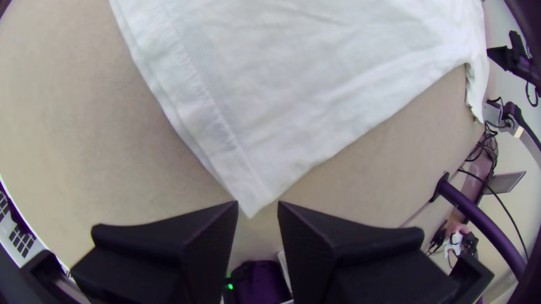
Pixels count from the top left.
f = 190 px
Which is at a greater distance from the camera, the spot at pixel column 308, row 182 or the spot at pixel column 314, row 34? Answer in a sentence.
Of the two, the spot at pixel column 308, row 182 and the spot at pixel column 314, row 34, the farther is the spot at pixel column 308, row 182.

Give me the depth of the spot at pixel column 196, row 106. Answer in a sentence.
The depth of the spot at pixel column 196, row 106 is 10.4 cm.

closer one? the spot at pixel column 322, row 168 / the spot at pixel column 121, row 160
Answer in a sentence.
Of the spot at pixel column 121, row 160 and the spot at pixel column 322, row 168, the one nearer the lens is the spot at pixel column 121, row 160.

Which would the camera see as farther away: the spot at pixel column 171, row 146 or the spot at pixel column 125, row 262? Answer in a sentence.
From the camera's viewpoint, the farther of the spot at pixel column 171, row 146 and the spot at pixel column 125, row 262 is the spot at pixel column 171, row 146.

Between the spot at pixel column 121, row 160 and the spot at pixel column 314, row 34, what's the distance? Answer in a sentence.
The segment joining the spot at pixel column 121, row 160 and the spot at pixel column 314, row 34 has a length of 14.7 cm.

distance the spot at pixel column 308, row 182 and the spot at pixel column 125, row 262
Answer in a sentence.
The actual distance between the spot at pixel column 308, row 182 and the spot at pixel column 125, row 262 is close to 13.2 cm.

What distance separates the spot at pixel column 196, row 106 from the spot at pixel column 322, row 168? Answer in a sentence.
Between the spot at pixel column 196, row 106 and the spot at pixel column 322, row 168, the distance is 9.9 cm.

